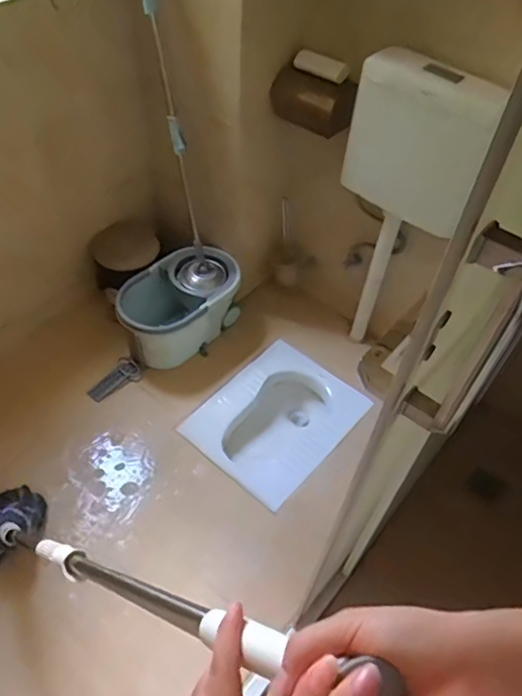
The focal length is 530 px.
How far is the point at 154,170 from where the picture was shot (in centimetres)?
168.4

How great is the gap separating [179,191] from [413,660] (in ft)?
5.316

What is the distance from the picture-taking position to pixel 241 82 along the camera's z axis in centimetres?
142.5

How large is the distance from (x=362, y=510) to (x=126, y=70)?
1.344 metres

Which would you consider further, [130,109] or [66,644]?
[130,109]

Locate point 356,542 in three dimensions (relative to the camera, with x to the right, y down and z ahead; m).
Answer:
(0.231, 0.472, 1.293)

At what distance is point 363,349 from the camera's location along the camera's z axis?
1.946 metres

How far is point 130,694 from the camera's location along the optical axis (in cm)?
112.8

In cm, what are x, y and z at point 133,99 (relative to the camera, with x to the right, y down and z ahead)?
(-37.2, -72.5, 154.3)

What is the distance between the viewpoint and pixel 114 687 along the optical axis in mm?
1135

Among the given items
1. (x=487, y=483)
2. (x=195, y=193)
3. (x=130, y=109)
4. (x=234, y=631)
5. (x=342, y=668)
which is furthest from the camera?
(x=195, y=193)

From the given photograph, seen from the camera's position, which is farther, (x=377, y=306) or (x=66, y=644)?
(x=377, y=306)

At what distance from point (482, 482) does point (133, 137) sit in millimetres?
1397

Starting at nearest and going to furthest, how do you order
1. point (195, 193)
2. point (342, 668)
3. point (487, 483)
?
point (342, 668)
point (487, 483)
point (195, 193)

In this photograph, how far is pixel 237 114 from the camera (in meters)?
1.512

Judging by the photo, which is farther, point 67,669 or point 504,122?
point 67,669

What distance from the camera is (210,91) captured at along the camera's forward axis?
1.485 meters

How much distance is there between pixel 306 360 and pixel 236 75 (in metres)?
0.862

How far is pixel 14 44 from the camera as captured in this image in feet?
4.512

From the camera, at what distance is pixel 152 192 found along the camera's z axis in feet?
5.646

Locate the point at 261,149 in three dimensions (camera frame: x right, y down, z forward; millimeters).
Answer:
(1, -589, 1579)

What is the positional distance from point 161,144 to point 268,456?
39.90 inches

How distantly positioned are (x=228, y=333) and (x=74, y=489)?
33.10 inches
